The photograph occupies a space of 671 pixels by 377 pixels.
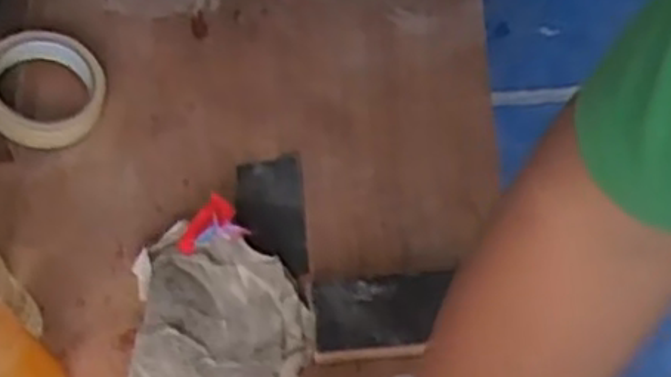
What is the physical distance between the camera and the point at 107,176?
0.78 m

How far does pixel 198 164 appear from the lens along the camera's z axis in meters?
0.77

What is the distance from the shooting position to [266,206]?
0.74 m

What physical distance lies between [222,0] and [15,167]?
8.83 inches

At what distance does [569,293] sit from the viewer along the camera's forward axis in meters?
0.38

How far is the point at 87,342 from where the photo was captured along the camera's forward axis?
0.71m

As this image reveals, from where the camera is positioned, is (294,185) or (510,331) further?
(294,185)

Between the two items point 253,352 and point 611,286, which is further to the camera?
point 253,352

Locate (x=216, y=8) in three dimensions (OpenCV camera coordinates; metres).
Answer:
(-0.103, -0.155, 0.836)

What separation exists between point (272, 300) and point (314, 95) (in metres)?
0.18

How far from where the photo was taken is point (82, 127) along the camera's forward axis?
77.8cm

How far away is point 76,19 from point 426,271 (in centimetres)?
39.0

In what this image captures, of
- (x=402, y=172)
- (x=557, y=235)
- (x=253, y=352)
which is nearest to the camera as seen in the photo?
(x=557, y=235)

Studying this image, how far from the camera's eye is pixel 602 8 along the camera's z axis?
157.3cm

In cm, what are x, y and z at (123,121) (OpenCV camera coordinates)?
(-17.4, -5.4, 79.0)

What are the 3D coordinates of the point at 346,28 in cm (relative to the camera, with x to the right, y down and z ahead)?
(1.0, -13.8, 83.5)

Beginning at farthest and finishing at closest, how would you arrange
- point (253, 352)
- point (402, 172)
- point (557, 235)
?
1. point (402, 172)
2. point (253, 352)
3. point (557, 235)

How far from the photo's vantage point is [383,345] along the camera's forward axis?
0.68 meters

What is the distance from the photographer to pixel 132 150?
2.553ft

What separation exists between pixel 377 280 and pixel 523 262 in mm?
328

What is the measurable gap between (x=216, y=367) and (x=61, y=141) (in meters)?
0.23

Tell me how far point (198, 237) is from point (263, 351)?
0.10m
